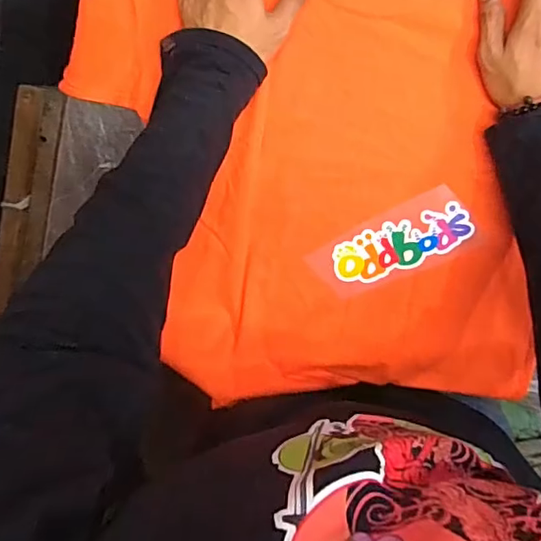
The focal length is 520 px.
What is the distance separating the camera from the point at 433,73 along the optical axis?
0.46 meters

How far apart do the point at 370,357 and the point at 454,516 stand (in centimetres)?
25.2

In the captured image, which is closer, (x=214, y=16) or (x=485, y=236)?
(x=214, y=16)

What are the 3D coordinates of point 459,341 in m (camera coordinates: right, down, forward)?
(0.200, 0.072, 0.544)

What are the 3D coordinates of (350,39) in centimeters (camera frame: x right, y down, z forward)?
(7.8, -22.4, 46.4)

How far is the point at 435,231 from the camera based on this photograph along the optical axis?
50.3cm

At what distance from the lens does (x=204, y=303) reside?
22.36 inches

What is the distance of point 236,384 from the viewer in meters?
0.54

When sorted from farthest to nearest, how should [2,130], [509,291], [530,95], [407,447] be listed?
[2,130], [509,291], [530,95], [407,447]

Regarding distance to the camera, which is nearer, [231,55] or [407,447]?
[407,447]

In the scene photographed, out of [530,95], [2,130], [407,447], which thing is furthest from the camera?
[2,130]

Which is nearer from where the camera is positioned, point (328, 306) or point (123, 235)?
point (123, 235)

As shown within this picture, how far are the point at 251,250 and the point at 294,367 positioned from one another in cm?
13.2

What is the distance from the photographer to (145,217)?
411 millimetres

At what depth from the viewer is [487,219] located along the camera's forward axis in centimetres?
49.6

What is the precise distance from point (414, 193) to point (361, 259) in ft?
0.28

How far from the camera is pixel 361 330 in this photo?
55.3cm

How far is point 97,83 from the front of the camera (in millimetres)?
509

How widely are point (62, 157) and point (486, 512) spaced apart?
1.567 ft

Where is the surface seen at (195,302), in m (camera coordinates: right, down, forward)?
(-0.075, 0.029, 0.570)

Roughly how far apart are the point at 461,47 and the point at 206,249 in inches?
12.87

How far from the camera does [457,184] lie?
48.8cm

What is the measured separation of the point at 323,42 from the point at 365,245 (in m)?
0.21
